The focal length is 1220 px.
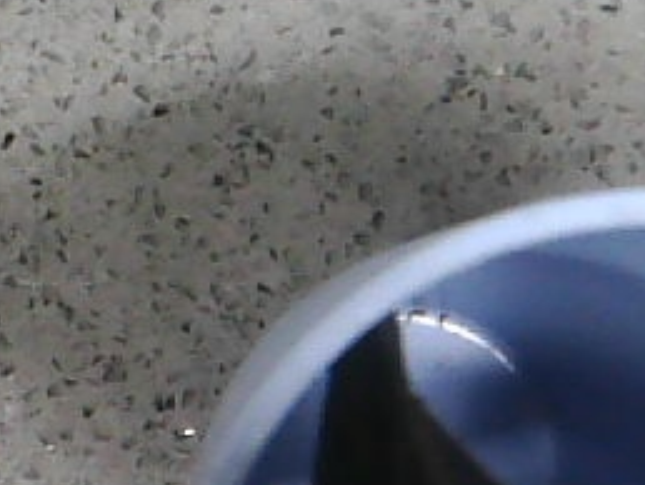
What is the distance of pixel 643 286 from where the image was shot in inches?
5.98

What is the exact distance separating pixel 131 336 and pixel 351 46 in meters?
0.060

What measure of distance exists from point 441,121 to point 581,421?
52mm

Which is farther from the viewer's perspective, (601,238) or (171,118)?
(171,118)

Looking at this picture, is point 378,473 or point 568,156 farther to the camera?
point 568,156

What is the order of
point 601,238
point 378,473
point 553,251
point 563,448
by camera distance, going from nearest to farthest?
point 378,473 < point 601,238 < point 553,251 < point 563,448

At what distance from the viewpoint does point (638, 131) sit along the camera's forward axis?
0.690 ft

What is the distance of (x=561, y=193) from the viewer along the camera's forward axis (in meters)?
0.208

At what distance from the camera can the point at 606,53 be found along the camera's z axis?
0.210 m

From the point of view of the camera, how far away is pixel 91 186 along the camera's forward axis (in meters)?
0.199

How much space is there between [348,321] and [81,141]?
0.109m

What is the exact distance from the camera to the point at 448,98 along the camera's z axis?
0.678 ft

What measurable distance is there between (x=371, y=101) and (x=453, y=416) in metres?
0.053

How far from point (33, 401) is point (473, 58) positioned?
0.092m

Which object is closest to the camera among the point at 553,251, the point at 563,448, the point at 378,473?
the point at 378,473

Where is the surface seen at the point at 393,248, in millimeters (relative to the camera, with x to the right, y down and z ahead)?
(12, 1, 205)

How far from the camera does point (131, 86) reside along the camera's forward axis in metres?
0.200

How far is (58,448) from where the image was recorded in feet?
0.648

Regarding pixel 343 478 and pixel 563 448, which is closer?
pixel 343 478

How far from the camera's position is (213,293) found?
0.201 metres

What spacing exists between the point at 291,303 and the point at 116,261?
0.030 meters

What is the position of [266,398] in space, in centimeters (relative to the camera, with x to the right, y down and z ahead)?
(-0.4, 1.2, 9.7)

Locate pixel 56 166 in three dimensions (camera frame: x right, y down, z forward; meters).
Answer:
(-0.044, -0.013, 0.198)
